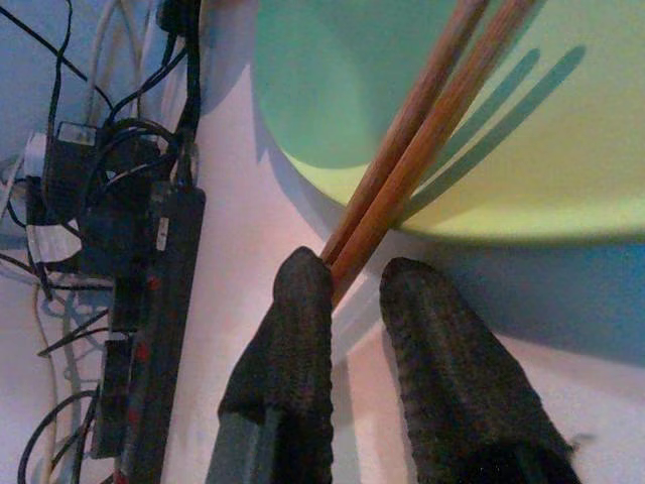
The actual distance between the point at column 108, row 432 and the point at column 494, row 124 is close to 13.9 inches.
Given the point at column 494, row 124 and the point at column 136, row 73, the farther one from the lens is the point at column 136, row 73.
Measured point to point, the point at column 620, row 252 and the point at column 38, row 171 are 19.4 inches apart.
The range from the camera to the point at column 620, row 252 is 2.8 inches.
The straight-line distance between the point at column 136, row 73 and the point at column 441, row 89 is 17.4 inches.
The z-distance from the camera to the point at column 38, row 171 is 16.2 inches.
